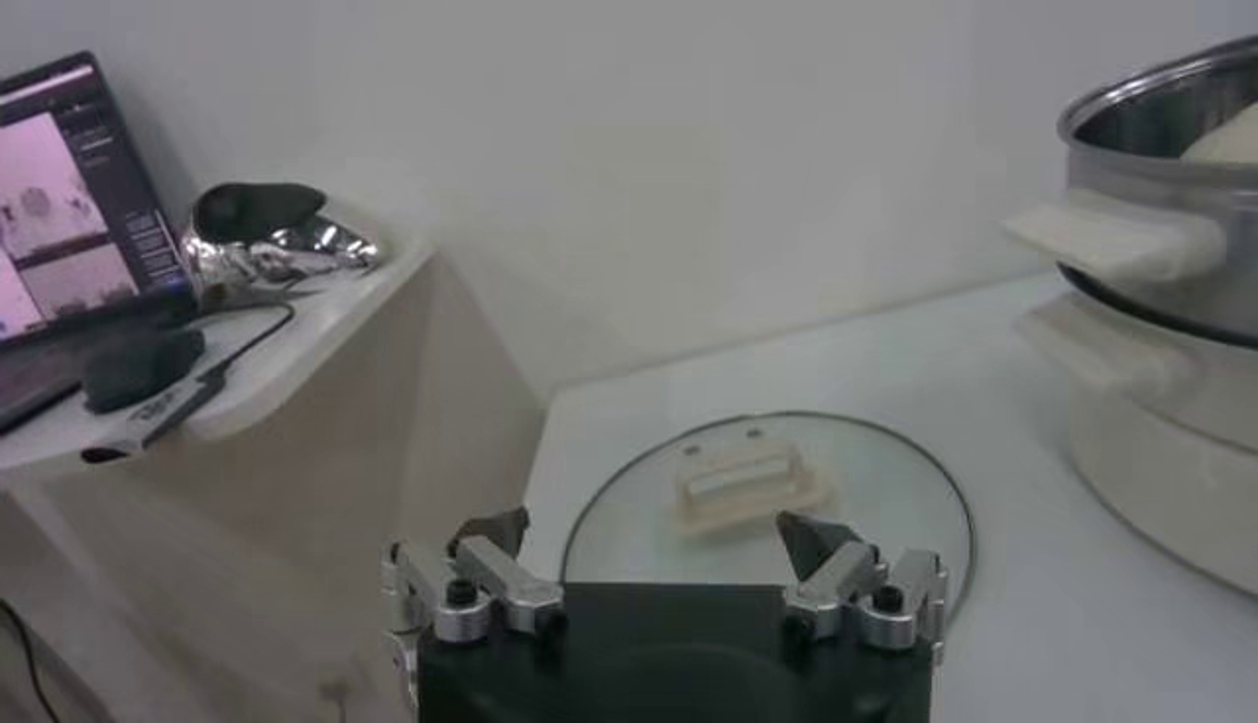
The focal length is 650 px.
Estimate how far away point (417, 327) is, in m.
0.731
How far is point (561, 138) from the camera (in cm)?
63.2
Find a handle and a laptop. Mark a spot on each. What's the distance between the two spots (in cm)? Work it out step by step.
Handle: pixel (1121, 358), depth ≈ 29.9 cm
Laptop: pixel (93, 278), depth ≈ 67.6 cm
Offset across the image ≈ 80.3 cm
Depth offset = 67.6 - 29.9 = 37.7 cm
Total distance = sqrt(offset across the image^2 + depth offset^2) = sqrt(80.3^2 + 37.7^2) = 88.7 cm
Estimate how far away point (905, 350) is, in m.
0.606
